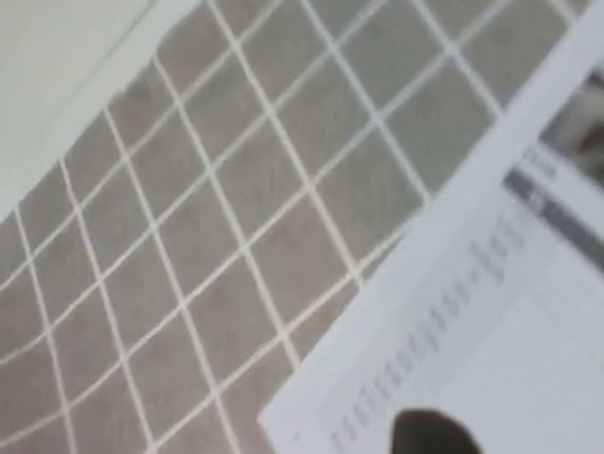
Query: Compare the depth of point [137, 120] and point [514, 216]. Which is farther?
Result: I think point [137, 120].
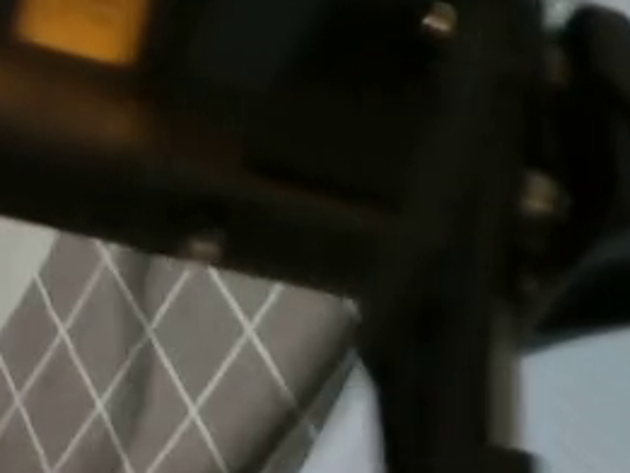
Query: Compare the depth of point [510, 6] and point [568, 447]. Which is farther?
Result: I think point [568, 447].
